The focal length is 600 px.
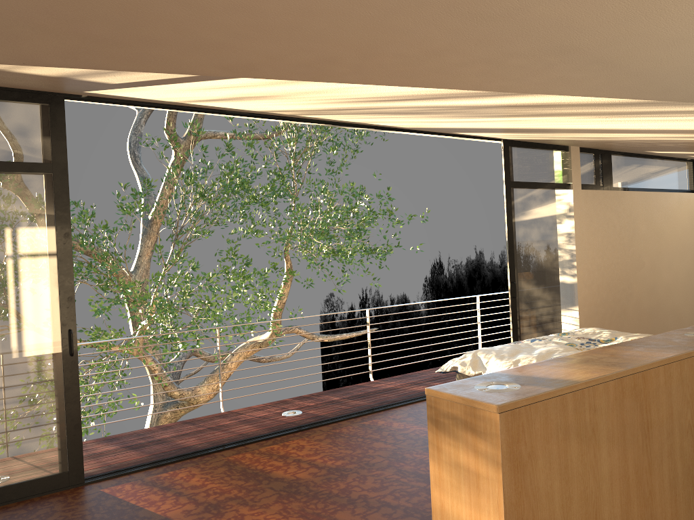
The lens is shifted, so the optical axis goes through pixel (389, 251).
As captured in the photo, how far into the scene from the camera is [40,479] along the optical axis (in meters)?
3.67

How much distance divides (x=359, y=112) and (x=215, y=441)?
268 cm

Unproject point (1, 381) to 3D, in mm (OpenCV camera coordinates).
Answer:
(-2308, 777, 3563)

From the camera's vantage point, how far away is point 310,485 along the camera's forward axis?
11.9 ft

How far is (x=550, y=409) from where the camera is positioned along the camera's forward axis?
1.75m

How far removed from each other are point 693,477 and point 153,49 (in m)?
2.69

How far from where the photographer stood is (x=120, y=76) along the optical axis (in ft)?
9.51

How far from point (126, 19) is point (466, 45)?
1264mm

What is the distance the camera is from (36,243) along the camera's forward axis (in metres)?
3.69

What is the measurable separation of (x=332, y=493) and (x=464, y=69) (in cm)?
247

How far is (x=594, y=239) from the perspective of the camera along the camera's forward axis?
7044 mm

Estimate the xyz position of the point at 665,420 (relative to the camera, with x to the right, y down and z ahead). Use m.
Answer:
(0.98, 0.60, 2.12)

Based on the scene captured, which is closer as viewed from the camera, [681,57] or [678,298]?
[681,57]

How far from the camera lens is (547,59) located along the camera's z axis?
2409mm

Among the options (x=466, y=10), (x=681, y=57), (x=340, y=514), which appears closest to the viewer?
(x=466, y=10)

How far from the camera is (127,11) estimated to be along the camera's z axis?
2118 millimetres

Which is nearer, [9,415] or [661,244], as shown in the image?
[9,415]

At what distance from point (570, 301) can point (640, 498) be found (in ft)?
16.2

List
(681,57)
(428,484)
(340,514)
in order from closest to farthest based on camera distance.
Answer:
1. (681,57)
2. (340,514)
3. (428,484)

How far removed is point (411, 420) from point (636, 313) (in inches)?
157

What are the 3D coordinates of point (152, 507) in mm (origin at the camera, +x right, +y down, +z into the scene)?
(-1352, 1464, 3416)

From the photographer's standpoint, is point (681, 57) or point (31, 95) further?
point (31, 95)

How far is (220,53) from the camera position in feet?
8.14
